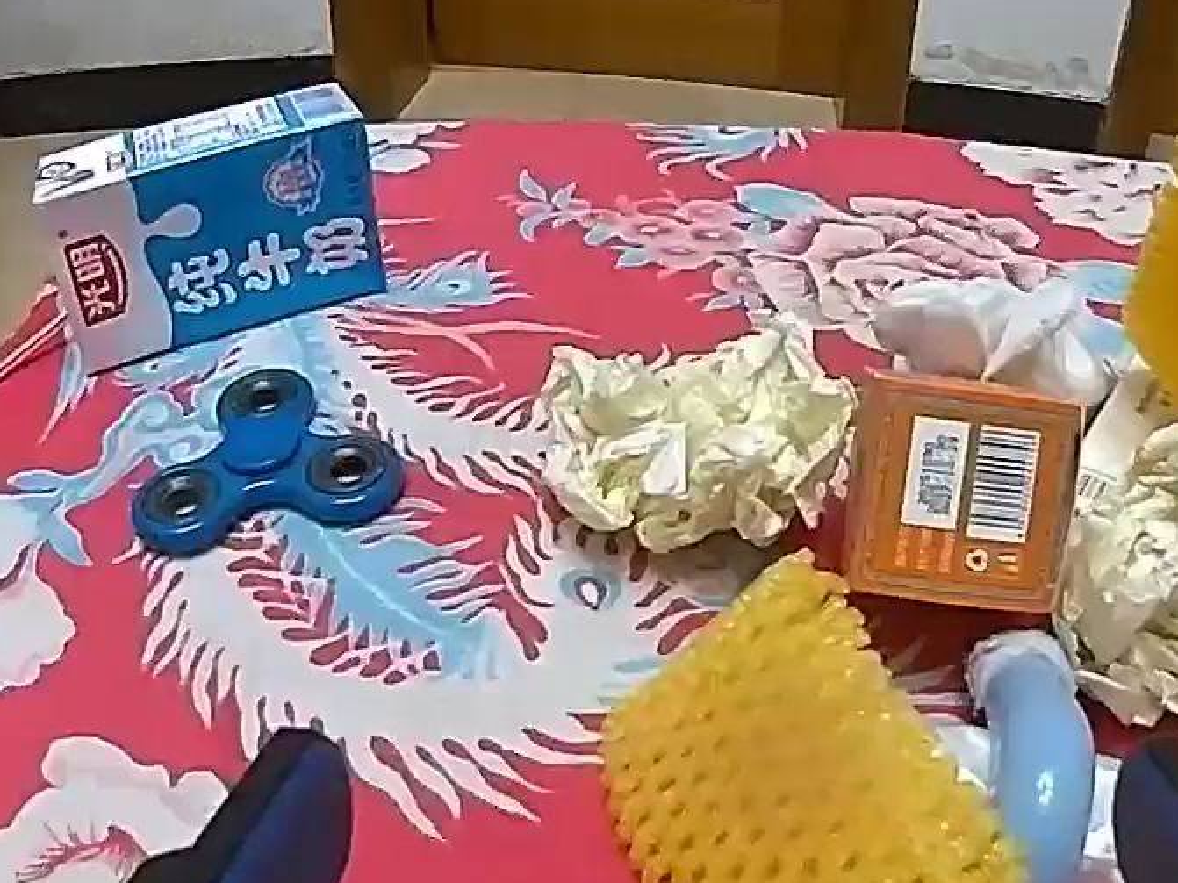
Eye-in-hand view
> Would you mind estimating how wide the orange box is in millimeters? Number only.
45
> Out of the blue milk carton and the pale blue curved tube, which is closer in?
pale blue curved tube
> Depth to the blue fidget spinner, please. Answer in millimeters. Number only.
259
